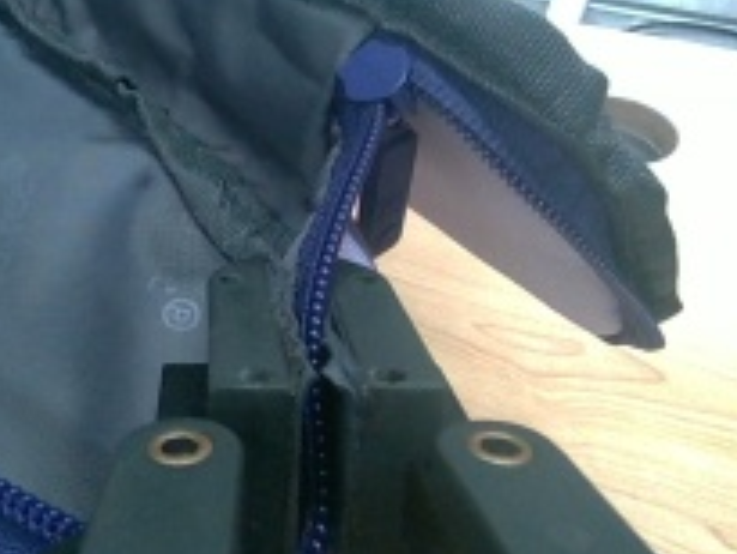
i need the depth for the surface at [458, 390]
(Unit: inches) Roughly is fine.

About 11 inches from the camera.

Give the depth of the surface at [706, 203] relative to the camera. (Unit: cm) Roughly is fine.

About 34 centimeters from the camera.

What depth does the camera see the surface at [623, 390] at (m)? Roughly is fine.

About 0.27 meters from the camera.

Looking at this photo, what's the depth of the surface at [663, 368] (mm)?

I'd say 280 millimeters.

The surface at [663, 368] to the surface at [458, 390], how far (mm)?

approx 69 millimeters

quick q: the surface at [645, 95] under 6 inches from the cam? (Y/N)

N.

